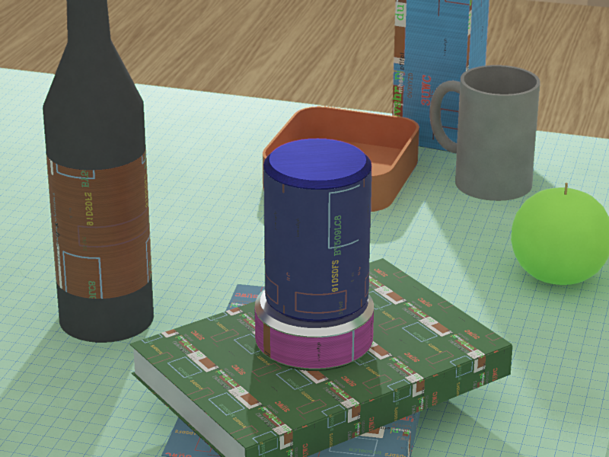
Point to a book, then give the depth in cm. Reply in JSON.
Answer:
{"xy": [326, 404], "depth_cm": 110.1}

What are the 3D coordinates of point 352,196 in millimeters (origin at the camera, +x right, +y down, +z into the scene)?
(32, -21, 1086)

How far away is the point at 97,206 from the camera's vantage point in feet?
3.991

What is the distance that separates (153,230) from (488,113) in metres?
0.317

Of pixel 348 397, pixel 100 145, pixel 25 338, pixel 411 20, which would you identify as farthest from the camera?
pixel 411 20

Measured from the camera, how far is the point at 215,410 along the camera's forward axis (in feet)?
3.587

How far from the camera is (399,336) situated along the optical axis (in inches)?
46.40

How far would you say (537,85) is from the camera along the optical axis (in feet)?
4.802

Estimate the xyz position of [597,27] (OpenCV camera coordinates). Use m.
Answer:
(0.654, -0.447, 3.616)

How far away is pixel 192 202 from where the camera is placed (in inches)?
58.53

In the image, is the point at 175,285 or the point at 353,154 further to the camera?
the point at 175,285

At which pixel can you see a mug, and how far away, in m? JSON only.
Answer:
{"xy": [492, 130], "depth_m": 1.460}

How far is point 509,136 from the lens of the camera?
1.463 metres

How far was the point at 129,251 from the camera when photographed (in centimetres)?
124.5

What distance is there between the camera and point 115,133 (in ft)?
3.918

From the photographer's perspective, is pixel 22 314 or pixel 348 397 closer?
pixel 348 397

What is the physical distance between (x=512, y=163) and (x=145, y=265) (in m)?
0.388

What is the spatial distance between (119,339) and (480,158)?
0.397 meters

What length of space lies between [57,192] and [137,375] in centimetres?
15.6
